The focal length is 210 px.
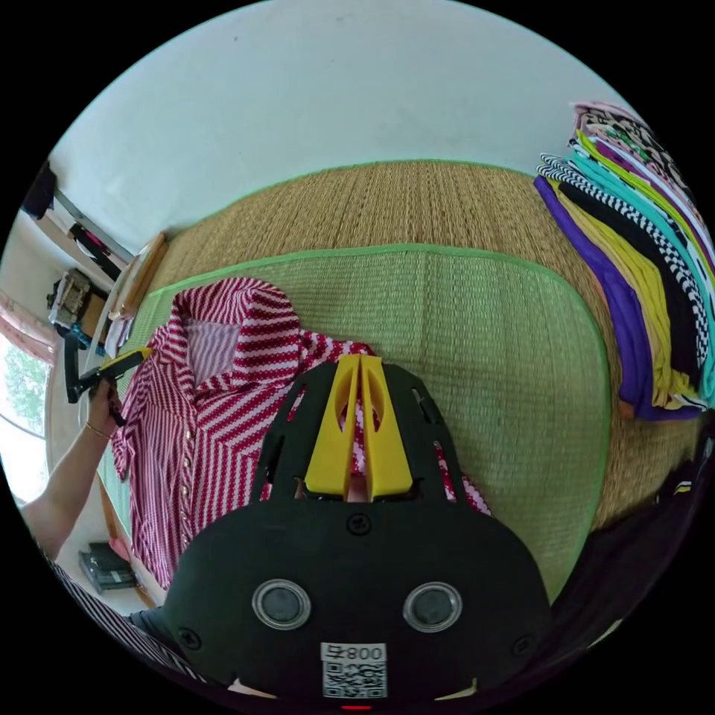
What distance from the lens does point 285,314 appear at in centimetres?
25.5

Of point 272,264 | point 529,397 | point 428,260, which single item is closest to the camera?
point 529,397

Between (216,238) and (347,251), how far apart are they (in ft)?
1.379

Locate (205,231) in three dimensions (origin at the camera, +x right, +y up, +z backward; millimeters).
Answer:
(-461, 403, -467)

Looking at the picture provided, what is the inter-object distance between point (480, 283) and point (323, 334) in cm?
19.4

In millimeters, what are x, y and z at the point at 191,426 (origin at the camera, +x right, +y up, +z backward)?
(-255, -98, -257)

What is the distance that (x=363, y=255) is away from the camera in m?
0.261

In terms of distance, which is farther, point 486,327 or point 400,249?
point 400,249

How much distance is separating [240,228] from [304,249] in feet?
0.826

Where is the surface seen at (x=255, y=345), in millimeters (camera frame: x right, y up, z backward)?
(-126, 21, -242)

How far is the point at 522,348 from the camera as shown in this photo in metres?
0.178

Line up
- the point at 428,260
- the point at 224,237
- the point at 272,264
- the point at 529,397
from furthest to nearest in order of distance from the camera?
1. the point at 224,237
2. the point at 272,264
3. the point at 428,260
4. the point at 529,397

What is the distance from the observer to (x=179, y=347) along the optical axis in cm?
30.8

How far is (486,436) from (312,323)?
227mm

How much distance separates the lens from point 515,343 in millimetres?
181

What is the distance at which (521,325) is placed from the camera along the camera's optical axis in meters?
0.184

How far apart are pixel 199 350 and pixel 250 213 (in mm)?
361

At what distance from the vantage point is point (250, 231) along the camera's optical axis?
1.212 feet

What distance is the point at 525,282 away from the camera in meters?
0.195

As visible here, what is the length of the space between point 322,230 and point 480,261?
24.6cm

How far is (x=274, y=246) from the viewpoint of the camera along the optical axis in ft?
1.067

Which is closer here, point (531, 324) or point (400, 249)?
point (531, 324)

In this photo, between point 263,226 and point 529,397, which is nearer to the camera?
point 529,397
